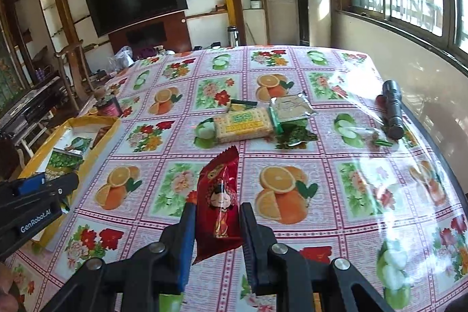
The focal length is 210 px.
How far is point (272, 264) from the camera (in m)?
0.072
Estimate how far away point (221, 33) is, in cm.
206.9
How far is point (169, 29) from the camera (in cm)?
208.5
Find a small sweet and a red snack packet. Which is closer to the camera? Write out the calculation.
Small sweet: at (247, 124), depth ≈ 31.6 cm
Red snack packet: at (217, 209), depth ≈ 10.8 cm
Compare the depths: 10.8 < 31.6
Answer: red snack packet
